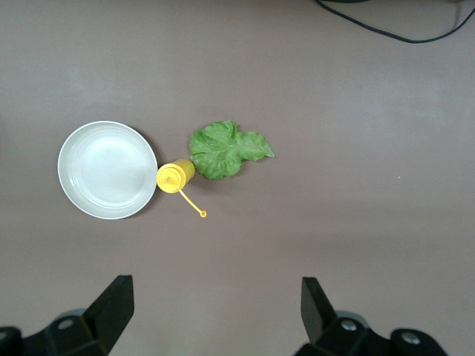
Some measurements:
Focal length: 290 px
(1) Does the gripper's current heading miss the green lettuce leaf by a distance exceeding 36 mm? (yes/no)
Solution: yes
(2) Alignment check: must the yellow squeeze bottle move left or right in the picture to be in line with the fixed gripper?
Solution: right
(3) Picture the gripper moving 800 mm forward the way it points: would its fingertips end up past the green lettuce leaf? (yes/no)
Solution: yes
